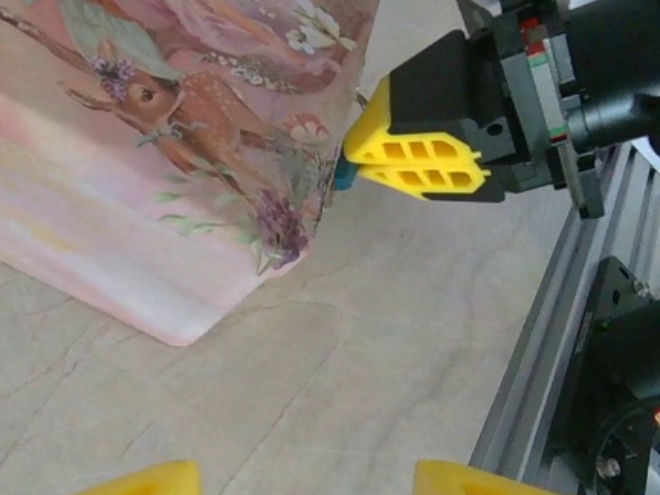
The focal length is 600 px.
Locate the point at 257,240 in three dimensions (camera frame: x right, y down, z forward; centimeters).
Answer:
(-2.2, -0.2, 17.8)

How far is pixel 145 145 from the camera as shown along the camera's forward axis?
17.2cm

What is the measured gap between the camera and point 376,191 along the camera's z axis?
1.187 feet

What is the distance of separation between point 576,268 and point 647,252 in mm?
122

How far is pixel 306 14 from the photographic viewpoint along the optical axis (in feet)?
0.828

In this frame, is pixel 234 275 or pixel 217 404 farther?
pixel 217 404

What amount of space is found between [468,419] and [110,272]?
203 mm

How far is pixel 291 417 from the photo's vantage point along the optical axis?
0.840 feet

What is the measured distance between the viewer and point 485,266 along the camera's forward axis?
0.388m

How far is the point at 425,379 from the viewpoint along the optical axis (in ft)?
1.023

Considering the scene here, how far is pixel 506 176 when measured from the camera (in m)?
0.248

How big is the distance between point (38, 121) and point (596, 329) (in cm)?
36.8

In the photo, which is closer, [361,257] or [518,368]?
[361,257]

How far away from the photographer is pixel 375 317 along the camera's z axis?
313 millimetres

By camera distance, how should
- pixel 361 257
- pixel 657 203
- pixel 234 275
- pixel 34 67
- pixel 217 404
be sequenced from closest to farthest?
pixel 34 67 → pixel 234 275 → pixel 217 404 → pixel 361 257 → pixel 657 203

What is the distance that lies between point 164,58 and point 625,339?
0.325 metres

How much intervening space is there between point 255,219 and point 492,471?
0.206m

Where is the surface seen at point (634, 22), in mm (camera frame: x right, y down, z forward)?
(107, -79, 217)

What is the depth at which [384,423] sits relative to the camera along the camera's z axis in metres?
0.283

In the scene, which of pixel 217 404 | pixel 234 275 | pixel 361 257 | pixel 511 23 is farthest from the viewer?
pixel 361 257

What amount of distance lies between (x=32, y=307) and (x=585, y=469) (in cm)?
30.2

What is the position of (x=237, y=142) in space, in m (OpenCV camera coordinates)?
(-0.030, -0.033, 0.192)

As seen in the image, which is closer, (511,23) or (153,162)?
(153,162)
